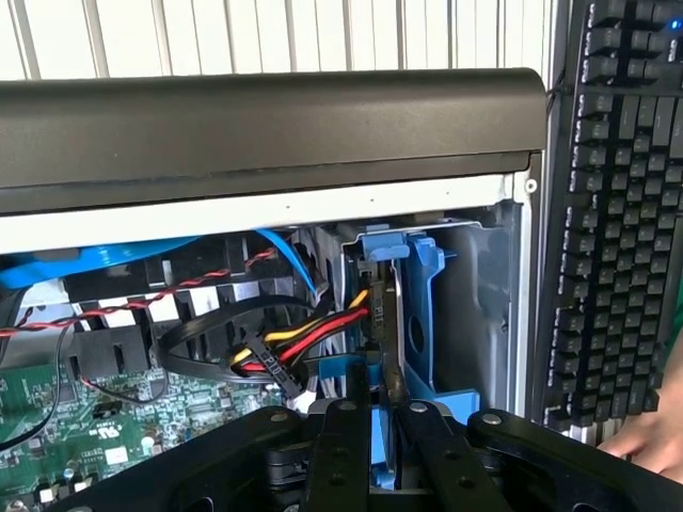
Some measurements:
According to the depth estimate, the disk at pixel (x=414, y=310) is 21.4 centimetres from the camera.
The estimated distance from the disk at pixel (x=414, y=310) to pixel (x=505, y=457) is 12.0 centimetres.
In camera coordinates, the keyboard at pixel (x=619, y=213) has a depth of 33.1 centimetres.
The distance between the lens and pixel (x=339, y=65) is 29.8 centimetres.
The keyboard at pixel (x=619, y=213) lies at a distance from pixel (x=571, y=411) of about 17.9 centimetres.
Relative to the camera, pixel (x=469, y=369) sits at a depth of 21.9 centimetres.
